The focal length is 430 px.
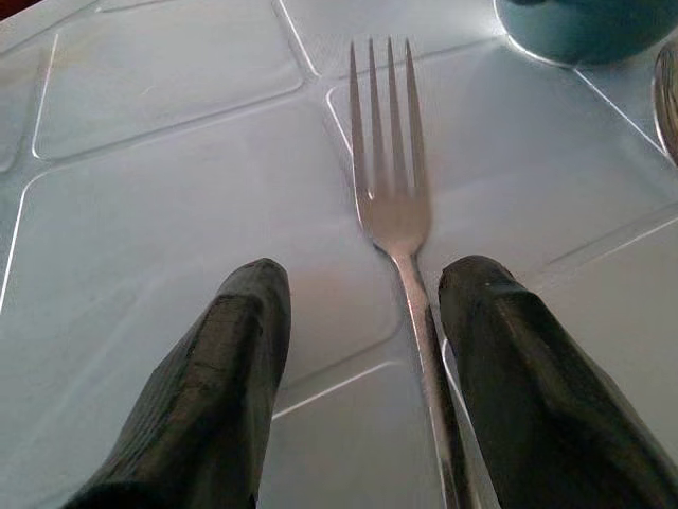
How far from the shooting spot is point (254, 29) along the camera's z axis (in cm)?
18.5

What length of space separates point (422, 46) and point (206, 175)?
4.08 inches

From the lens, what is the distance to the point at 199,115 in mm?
154

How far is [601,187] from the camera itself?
132 millimetres

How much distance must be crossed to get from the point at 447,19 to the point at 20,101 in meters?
0.176

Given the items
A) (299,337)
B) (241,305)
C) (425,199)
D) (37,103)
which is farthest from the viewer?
(37,103)

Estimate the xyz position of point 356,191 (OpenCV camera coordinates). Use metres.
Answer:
(0.005, -0.017, 0.129)

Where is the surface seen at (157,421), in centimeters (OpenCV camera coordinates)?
(-2.4, 2.3, 5.7)

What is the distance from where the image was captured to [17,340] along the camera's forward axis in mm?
109

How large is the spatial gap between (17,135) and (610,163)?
20.2 cm

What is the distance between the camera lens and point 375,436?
0.091m

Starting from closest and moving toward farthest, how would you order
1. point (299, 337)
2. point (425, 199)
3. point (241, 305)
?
point (241, 305), point (299, 337), point (425, 199)

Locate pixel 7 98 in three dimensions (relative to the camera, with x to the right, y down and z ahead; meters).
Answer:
(-0.125, -0.057, 0.161)

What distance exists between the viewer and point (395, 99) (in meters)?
0.153

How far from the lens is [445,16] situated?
0.617 feet

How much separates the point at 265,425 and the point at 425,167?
9.2 cm

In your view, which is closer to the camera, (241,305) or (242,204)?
(241,305)

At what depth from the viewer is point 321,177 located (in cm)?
13.4

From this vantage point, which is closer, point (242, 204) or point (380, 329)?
point (380, 329)

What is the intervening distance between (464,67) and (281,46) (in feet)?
0.246

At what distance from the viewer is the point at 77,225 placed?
0.127m

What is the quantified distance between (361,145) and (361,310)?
0.058 m
